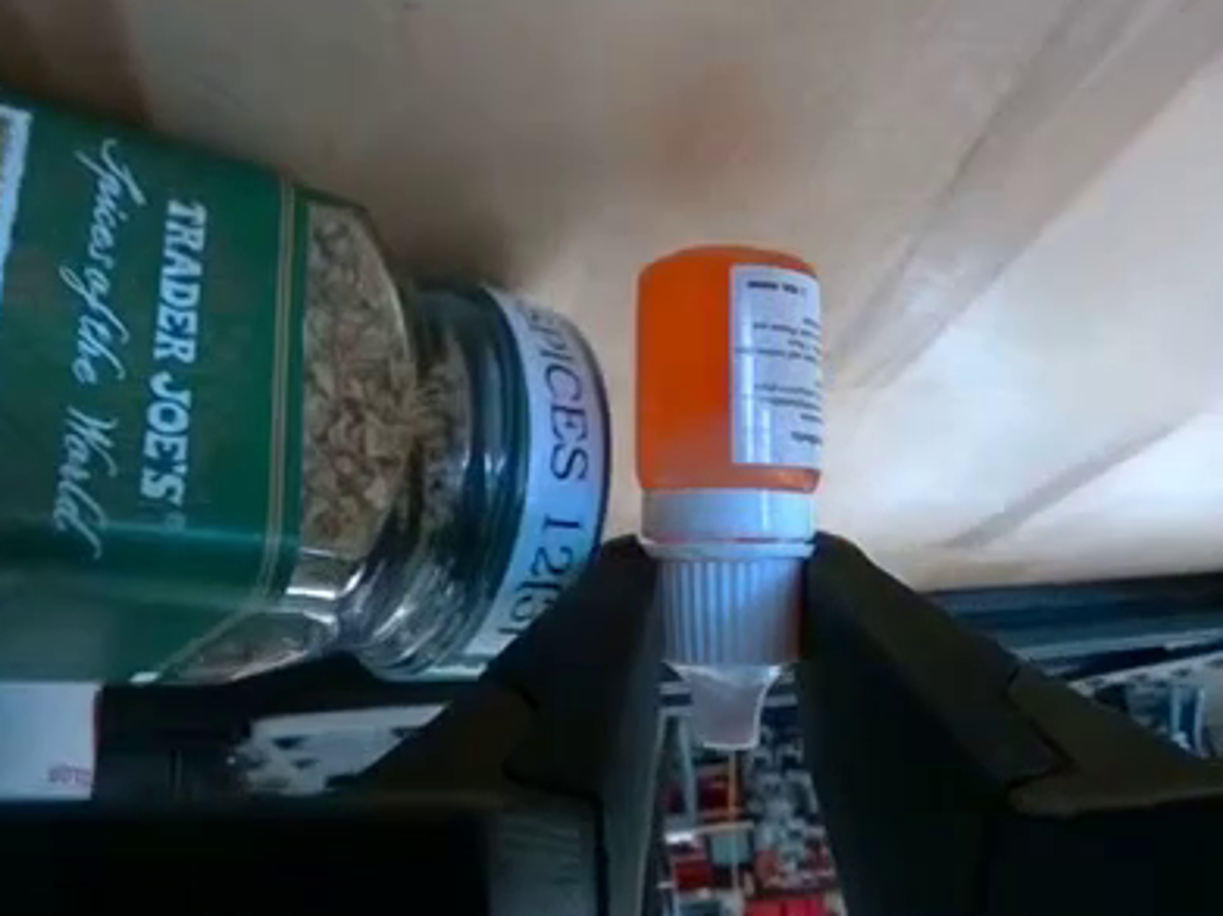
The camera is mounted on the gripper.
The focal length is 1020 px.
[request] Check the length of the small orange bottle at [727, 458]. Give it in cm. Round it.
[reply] That's around 5 cm.
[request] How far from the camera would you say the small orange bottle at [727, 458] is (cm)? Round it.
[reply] Maybe 10 cm.
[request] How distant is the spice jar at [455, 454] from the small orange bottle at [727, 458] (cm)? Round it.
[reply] About 3 cm, straight-line.
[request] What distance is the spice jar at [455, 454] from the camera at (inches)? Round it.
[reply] Maybe 4 in.
